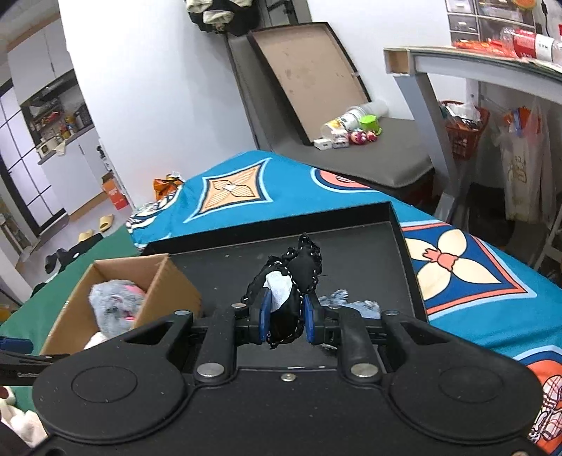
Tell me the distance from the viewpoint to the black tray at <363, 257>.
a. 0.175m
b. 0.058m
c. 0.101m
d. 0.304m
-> d.
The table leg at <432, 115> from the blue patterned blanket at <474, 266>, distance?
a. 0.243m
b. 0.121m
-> a.
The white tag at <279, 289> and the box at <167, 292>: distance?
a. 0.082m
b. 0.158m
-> b.
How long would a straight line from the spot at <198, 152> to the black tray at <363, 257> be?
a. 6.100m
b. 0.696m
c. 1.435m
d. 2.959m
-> c.
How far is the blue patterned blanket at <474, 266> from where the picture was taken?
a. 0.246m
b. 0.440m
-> a.
